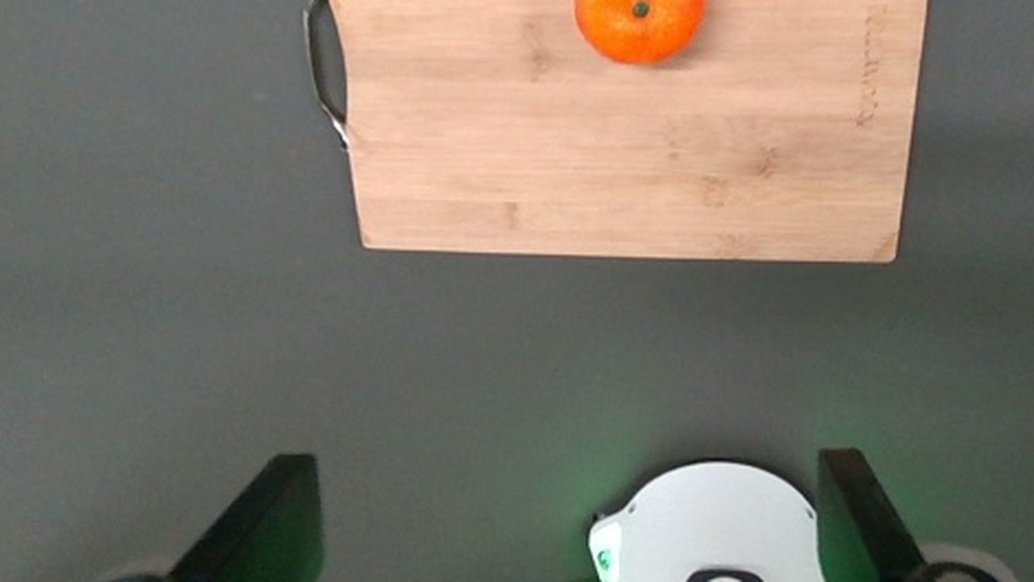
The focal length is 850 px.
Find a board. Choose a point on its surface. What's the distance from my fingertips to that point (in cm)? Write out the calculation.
Where the fingertips would meet: at (572, 506), depth ~ 16.4 cm
Board: at (510, 135), depth ~ 50.0 cm
Forward = object depth - fingertip depth = 50.0 - 16.4 = 33.6 cm
Right of the fingertips ~ -5.7 cm
Down from the fingertips ~ -9.2 cm
Distance = sqrt(forward**2 + right**2 + down**2) = sqrt(33.6**2 + (-5.7)**2 + (-9.2)**2) = 35.3 cm
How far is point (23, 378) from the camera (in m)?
0.601
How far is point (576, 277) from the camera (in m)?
0.540
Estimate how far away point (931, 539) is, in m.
0.597
